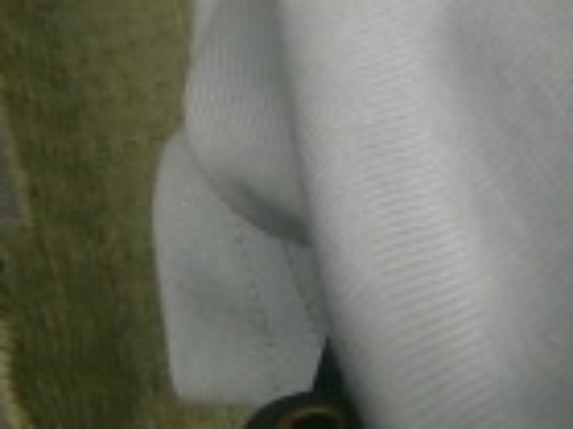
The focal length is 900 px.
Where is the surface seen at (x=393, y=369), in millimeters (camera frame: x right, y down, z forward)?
(9, 13, 73)

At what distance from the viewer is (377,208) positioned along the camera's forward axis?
0.246 feet

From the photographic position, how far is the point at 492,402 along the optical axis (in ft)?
0.230

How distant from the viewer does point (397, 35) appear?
0.077 m

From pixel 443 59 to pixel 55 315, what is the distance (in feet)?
0.977

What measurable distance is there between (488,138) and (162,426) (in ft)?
1.186

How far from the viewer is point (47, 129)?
0.394m

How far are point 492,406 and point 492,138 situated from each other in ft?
0.072

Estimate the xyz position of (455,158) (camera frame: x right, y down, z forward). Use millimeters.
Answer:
(14, -5, 74)

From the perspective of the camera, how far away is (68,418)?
0.341 metres

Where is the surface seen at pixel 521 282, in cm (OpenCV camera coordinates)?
(1.9, 0.6, 7.1)

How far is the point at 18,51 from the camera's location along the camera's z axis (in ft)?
1.258

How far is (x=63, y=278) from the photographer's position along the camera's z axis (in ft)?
1.215

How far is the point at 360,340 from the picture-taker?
0.075 meters

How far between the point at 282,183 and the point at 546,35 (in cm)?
3.7

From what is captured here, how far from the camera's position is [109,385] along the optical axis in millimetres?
388
